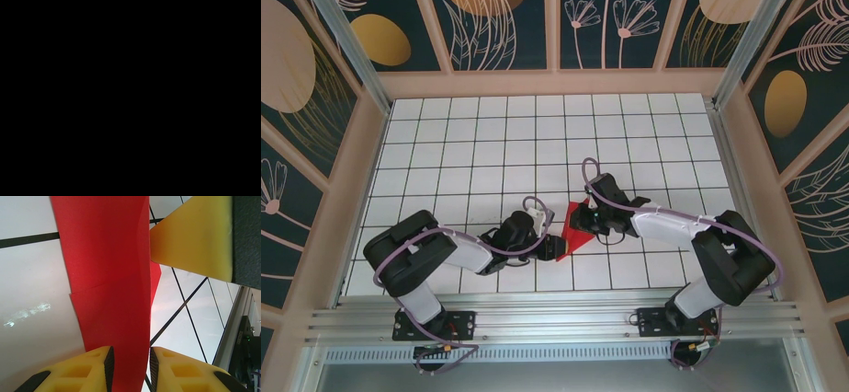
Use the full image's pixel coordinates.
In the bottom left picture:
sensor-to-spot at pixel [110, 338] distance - 10 centimeters
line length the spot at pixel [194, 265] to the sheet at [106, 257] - 6 centimeters
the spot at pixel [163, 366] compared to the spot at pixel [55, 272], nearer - the spot at pixel [163, 366]
